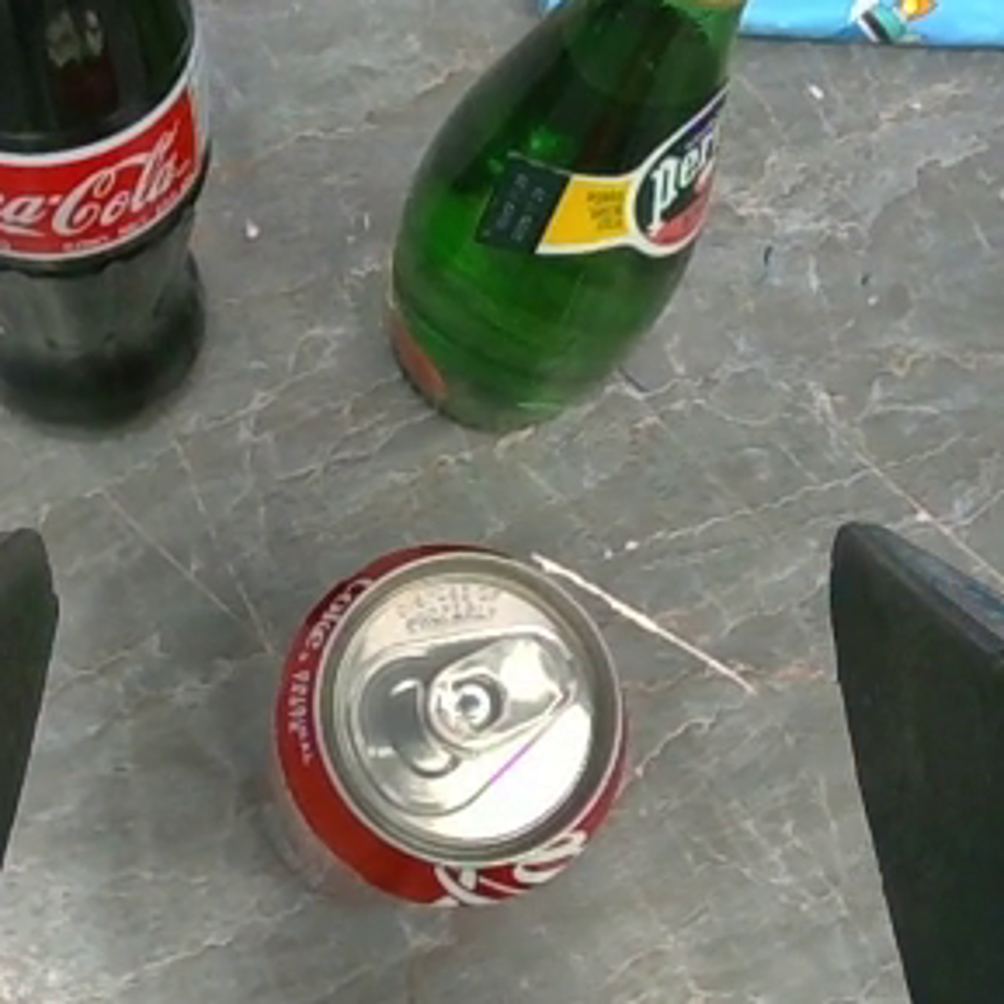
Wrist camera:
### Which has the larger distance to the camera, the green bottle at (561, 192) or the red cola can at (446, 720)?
The more distant is the green bottle.

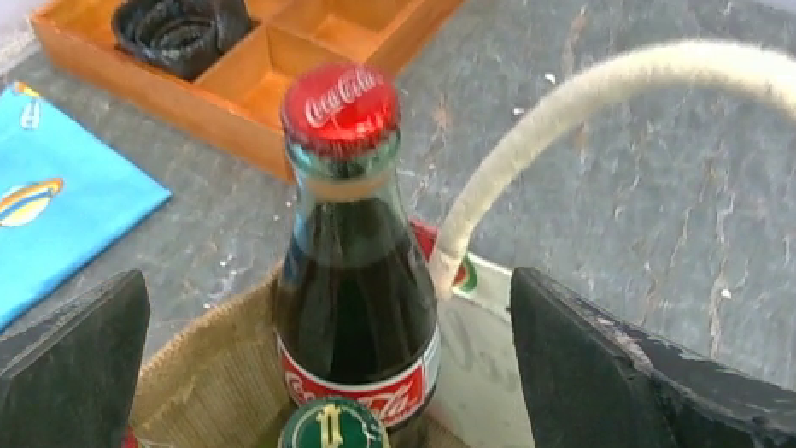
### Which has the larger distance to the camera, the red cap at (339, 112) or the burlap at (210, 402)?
The more distant is the burlap.

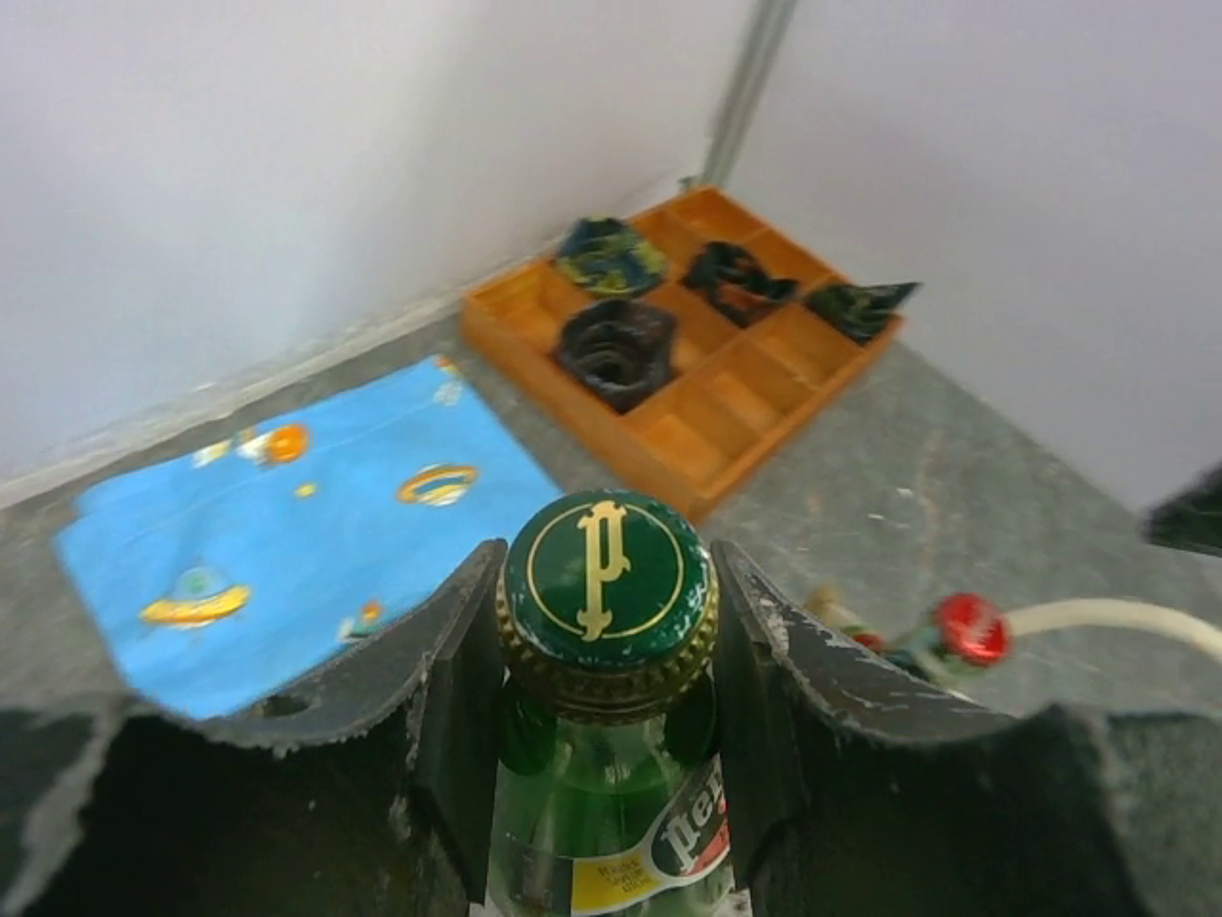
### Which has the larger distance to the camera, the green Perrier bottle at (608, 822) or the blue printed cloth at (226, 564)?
The more distant is the blue printed cloth.

